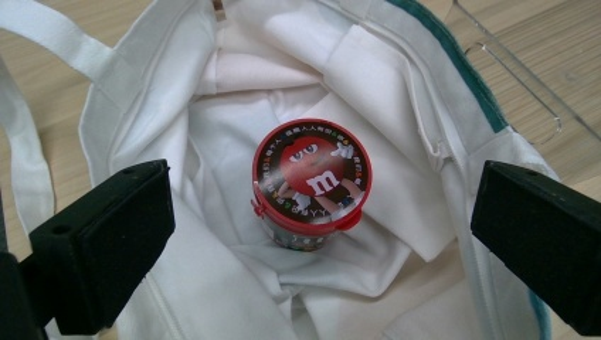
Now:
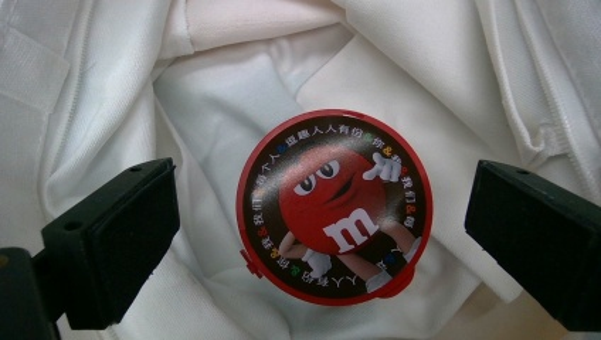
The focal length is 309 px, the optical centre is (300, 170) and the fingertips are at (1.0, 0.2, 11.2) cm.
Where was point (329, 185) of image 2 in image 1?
[311, 157]
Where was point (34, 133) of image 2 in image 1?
[114, 123]
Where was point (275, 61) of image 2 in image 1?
[273, 105]
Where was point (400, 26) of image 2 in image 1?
[357, 85]
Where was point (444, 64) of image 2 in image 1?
[385, 110]
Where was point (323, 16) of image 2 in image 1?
[309, 78]
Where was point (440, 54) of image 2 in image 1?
[382, 104]
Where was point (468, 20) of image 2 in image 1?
[399, 85]
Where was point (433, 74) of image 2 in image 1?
[378, 116]
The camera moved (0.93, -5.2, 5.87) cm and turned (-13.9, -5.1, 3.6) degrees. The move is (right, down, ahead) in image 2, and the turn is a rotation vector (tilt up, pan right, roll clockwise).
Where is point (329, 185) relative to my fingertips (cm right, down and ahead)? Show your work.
Same point in image 1: (311, 157)
Lens distortion: small
With the camera's turn undone = (311, 157) rotated by (13.9, 5.1, -3.6) degrees = (337, 78)
Shift in y = 78 - 185 = -107 px
Pixels from centre = 78 - 170 = -92 px
Depth = (focal length * move down - pixels from centre * move ahead) / shift = (309 * (-5.2) - (-92) * 5.87) / (-107) = (-1606.8 - (-540.04)) / (-107) = -1066.76 / (-107) = 10.0 cm
Right of the camera = (x - centre x) * depth / focal length = (329 - 300) * 10.0 / 309 = 0.9 cm
Down from the camera = (y - centre y) * depth / focal length = (185 - 170) * 10.0 / 309 = 0.5 cm
Offset = (right, down, depth) - fingertips = (0.9, 0.5, 10.0) - (1.0, 0.2, 11.2) = (-0.1, 0.3, -1.2) cm
Between the fingers? yes
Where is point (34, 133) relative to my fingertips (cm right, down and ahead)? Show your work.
Same point in image 1: (114, 123)
Lens distortion: small
With the camera's turn undone = (114, 123) rotated by (13.9, 5.1, -3.6) degrees = (135, 58)
Shift in x = 135 - 34 = 101 px
Pixels from centre = 135 - 300 = -165 px
Depth = (focal length * move right - pixels from centre * move ahead) / shift = (309 * 0.93 - (-165) * 5.87) / 101 = (287.37 - (-968.55)) / 101 = 1255.92 / 101 = 12.4 cm
Right of the camera = (x - centre x) * depth / focal length = (34 - 300) * 12.4 / 309 = -10.7 cm
Down from the camera = (y - centre y) * depth / focal length = (133 - 170) * 12.4 / 309 = -1.5 cm
Offset = (right, down, depth) - fingertips = (-10.7, -1.5, 12.4) - (1.0, 0.2, 11.2) = (-11.7, -1.7, 1.2) cm
Between the fingers? no
